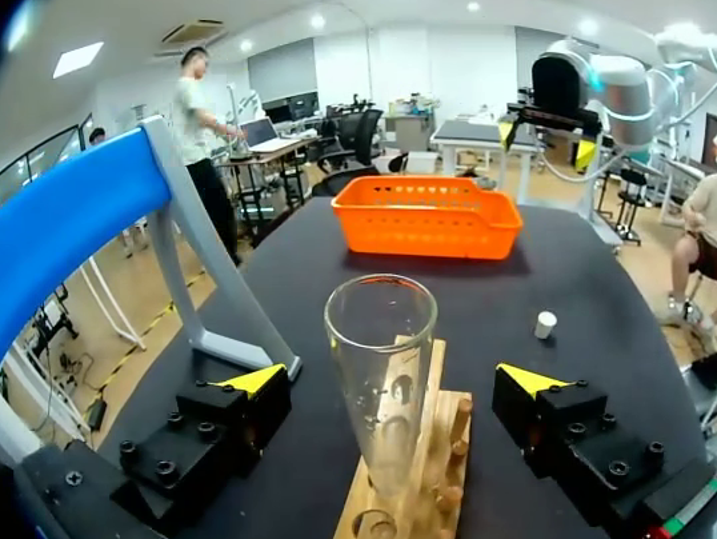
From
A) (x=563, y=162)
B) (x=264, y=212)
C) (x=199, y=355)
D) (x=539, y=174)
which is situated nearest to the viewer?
(x=199, y=355)

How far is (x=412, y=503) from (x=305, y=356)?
218 mm

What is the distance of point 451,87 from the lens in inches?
155.11

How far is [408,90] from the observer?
163.39 inches

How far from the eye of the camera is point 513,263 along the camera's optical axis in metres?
0.39

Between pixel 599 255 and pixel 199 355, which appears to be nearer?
pixel 199 355

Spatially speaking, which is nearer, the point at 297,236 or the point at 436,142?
the point at 297,236

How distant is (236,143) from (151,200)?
2714mm

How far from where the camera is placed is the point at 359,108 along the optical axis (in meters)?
4.04

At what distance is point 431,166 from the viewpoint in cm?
346.9

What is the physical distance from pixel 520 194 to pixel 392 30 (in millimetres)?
4167

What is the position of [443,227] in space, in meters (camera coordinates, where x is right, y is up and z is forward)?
(0.121, 0.060, 0.391)

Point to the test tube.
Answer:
(379, 359)

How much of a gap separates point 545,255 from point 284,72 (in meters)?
6.16

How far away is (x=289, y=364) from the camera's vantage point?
0.903 feet

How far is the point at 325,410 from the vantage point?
245 mm

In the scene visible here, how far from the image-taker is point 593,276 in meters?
0.34

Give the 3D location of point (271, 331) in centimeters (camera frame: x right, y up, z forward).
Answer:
(-8.4, -5.9, 25.8)
